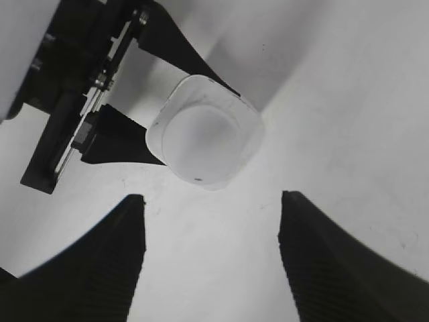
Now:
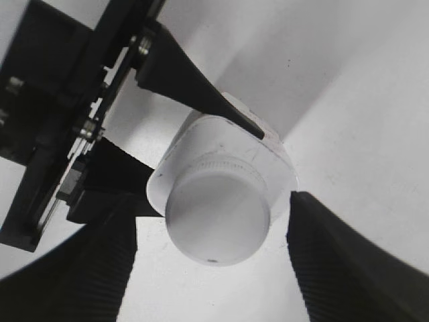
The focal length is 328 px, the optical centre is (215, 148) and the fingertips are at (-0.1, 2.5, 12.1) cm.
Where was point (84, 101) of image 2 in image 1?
[98, 58]
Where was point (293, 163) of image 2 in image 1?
[267, 129]
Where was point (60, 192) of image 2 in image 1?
[74, 142]
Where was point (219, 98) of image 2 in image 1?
[202, 61]
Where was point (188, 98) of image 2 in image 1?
[178, 61]
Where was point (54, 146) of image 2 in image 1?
[74, 92]
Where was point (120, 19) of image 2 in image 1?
out of view
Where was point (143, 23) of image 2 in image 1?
[142, 2]
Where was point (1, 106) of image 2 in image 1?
[37, 55]
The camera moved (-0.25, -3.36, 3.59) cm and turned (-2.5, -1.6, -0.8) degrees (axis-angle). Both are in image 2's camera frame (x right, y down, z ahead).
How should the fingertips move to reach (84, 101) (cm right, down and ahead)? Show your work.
In image 1: (98, 58)
Lens distortion: small
Without the rotation = (98, 58) rotated by (2.5, 1.6, 0.8) degrees = (108, 42)
Disparity in y = 42 - 101 = -59 px
Pixels from centre = 42 - 148 = -106 px
Depth = (focal length * move down - pixels from centre * move ahead) / disparity = (328 * (-3.36) - (-106) * 3.59) / (-59) = (-1102.08 - (-380.54)) / (-59) = -721.54 / (-59) = 12.2 cm
Right of the camera = (x - centre x) * depth / focal length = (84 - 215) * 12.2 / 328 = -4.9 cm
Down from the camera = (y - centre y) * depth / focal length = (101 - 148) * 12.2 / 328 = -1.7 cm
Offset = (right, down, depth) - fingertips = (-4.9, -1.7, 12.2) - (-0.1, 2.5, 12.1) = (-4.8, -4.2, 0.1) cm
Between the fingers? no
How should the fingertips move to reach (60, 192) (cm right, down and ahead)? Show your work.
In image 1: (74, 142)
Lens distortion: small
Without the rotation = (74, 142) rotated by (2.5, 1.6, 0.8) degrees = (85, 126)
Disparity in y = 126 - 192 = -66 px
Pixels from centre = 126 - 148 = -22 px
Depth = (focal length * move down - pixels from centre * move ahead) / disparity = (328 * (-3.36) - (-22) * 3.59) / (-66) = (-1102.08 - (-78.98)) / (-66) = -1023.1 / (-66) = 15.5 cm
Right of the camera = (x - centre x) * depth / focal length = (60 - 215) * 15.5 / 328 = -7.3 cm
Down from the camera = (y - centre y) * depth / focal length = (192 - 148) * 15.5 / 328 = 2.1 cm
Offset = (right, down, depth) - fingertips = (-7.3, 2.1, 15.5) - (-0.1, 2.5, 12.1) = (-7.2, -0.4, 3.4) cm
Between the fingers? no
